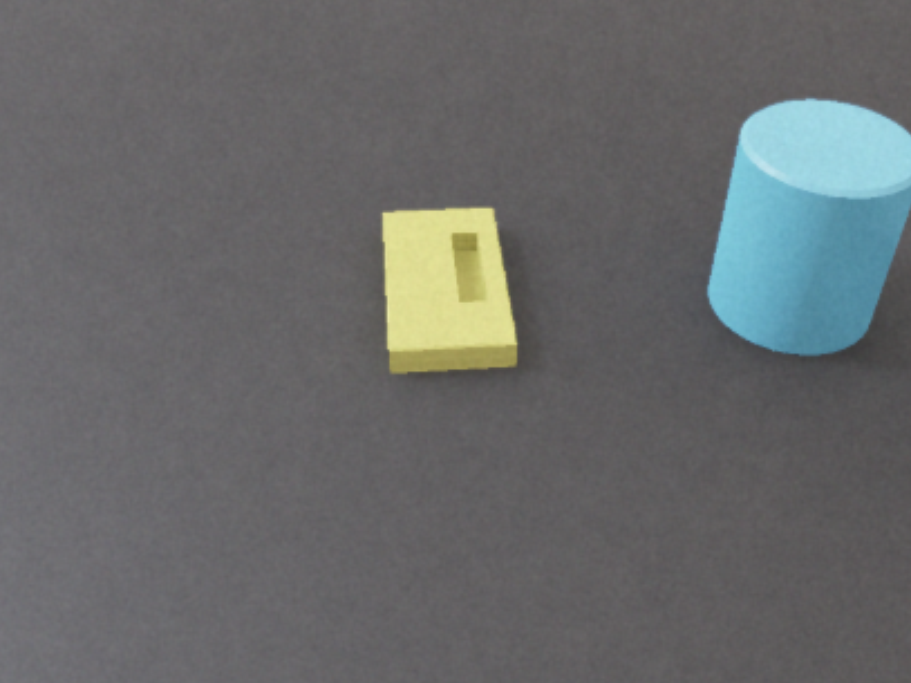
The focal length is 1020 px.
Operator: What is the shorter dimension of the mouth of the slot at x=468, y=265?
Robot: ~0.8 cm.
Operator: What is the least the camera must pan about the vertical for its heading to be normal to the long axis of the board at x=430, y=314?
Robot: ~86°.
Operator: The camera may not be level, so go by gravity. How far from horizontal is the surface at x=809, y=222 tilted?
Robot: ~90°.
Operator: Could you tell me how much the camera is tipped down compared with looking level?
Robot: ~43°.
